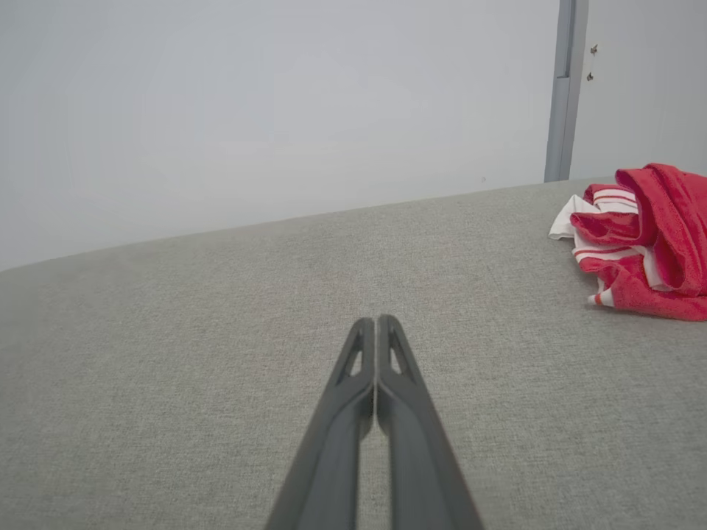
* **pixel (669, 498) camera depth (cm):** 15.4
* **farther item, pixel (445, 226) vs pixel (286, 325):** pixel (445, 226)
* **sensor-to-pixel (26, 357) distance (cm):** 32.7
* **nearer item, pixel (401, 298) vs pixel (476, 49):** pixel (401, 298)
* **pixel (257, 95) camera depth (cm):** 57.7
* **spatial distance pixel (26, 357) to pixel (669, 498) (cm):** 46.6
